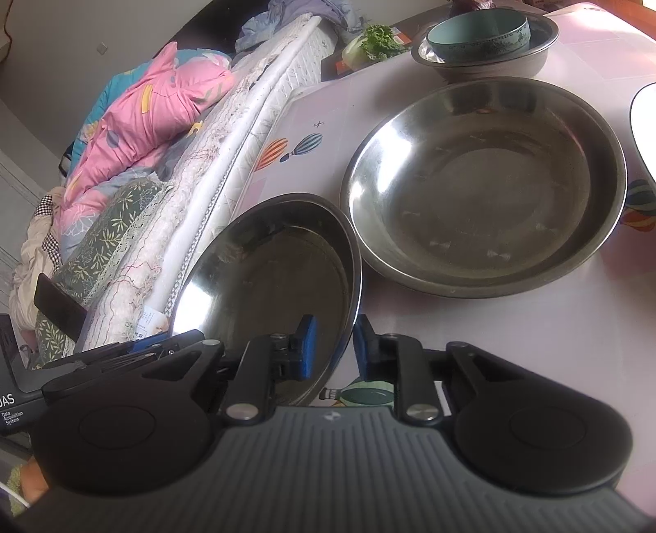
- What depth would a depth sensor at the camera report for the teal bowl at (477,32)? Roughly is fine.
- approximately 25 cm
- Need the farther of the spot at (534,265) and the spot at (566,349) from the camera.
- the spot at (534,265)
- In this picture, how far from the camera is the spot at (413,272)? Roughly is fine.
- approximately 16 cm
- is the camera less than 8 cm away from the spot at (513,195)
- nope
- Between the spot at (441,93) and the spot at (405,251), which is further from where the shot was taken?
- the spot at (441,93)
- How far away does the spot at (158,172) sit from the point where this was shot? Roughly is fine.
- approximately 63 cm
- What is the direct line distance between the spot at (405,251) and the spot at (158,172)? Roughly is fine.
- approximately 66 cm
